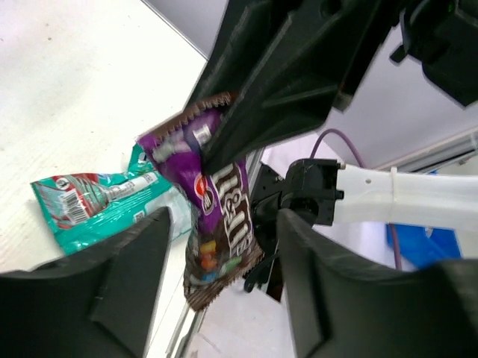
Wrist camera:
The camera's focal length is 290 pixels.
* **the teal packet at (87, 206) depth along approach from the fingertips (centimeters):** 8.1
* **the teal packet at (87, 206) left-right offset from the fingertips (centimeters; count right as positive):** -14.0
